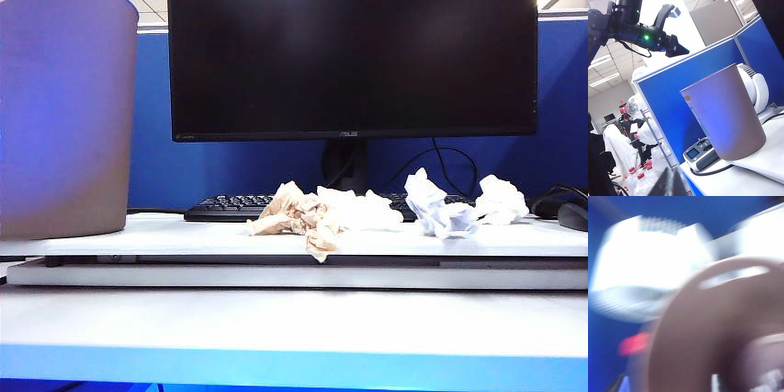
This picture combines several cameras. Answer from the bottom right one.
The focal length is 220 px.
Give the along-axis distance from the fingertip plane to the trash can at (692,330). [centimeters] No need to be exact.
18 centimeters
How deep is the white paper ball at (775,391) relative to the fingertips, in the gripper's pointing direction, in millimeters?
169 millimeters
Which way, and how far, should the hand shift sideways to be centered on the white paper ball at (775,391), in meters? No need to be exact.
right 0.14 meters
